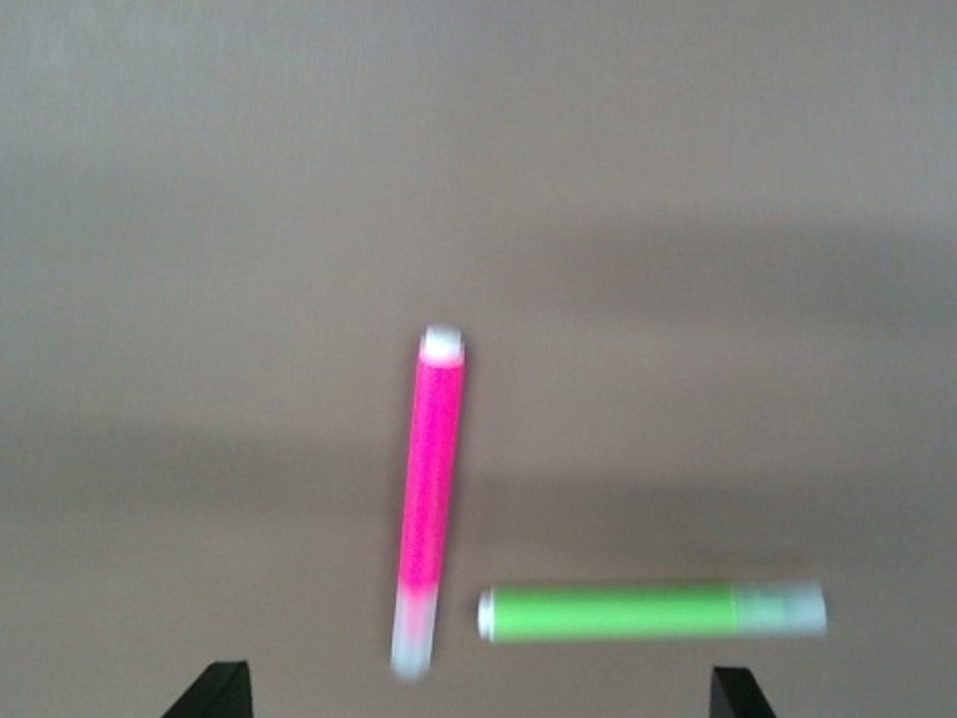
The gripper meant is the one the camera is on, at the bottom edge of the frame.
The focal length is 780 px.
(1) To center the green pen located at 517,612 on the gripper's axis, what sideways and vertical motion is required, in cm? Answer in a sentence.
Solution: Aligning the claw with the green pen located at 517,612 in the gripper's frame takes 0.3 cm to the right and 3.6 cm down.
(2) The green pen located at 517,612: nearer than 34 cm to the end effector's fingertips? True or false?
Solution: True.
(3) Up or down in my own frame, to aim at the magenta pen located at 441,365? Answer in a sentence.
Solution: To face the magenta pen located at 441,365 head-on, the arm should shift in its camera frame up.
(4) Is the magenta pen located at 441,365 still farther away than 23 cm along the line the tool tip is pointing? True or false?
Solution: False.
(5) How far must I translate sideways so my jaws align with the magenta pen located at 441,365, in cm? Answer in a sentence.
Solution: To line the gripper up with the magenta pen located at 441,365, it needs to move 2.2 cm to the left.
